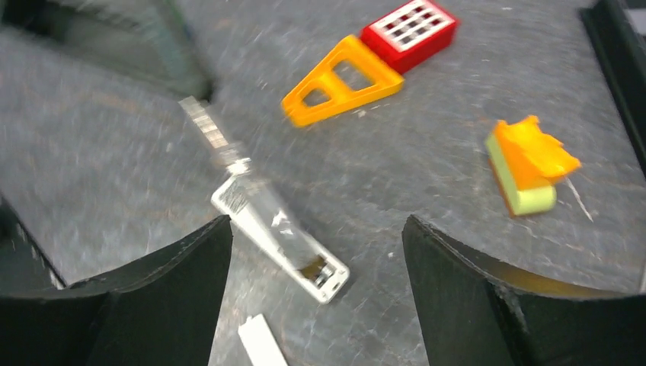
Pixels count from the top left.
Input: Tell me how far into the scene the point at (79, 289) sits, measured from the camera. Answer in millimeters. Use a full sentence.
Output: From where the picture was taken, the point at (79, 289) is about 68 millimeters away.
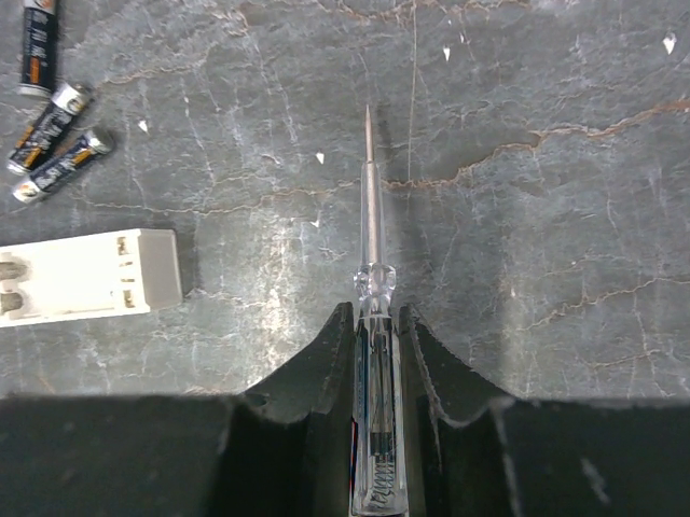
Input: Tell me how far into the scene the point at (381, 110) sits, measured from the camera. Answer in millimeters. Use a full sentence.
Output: From where the picture was taken, the point at (381, 110) is about 166 millimeters away.
